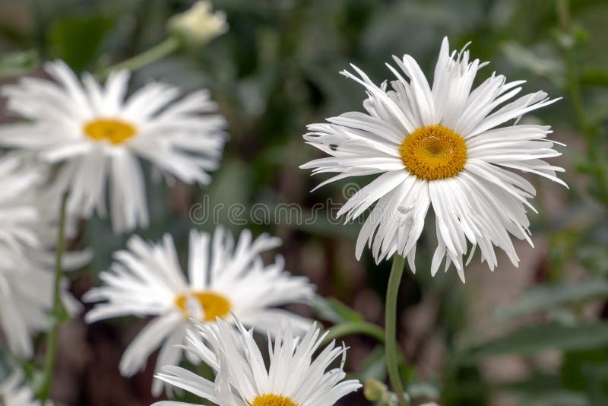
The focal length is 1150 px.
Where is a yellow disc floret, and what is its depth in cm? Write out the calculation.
Location: (434, 152)
Edges: (399, 150), (466, 153)
Apparent size = sqrt((466 - 399)**2 + (153 - 150)**2) = 67 px
Real size ~ 2.4 cm
Depth = focal length * real size / apparent size = 1150 * 2.4 / 67 = 41.2 cm
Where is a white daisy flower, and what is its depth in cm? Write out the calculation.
Location: (438, 159)
Edges: (308, 143), (561, 170)
Apparent size = sqrt((561 - 308)**2 + (170 - 143)**2) = 254 px
Real size ~ 9.0 cm
Depth = focal length * real size / apparent size = 1150 * 9.0 / 254 = 40.7 cm
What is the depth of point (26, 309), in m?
0.61
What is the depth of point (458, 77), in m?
0.41
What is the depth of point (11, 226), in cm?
56.2
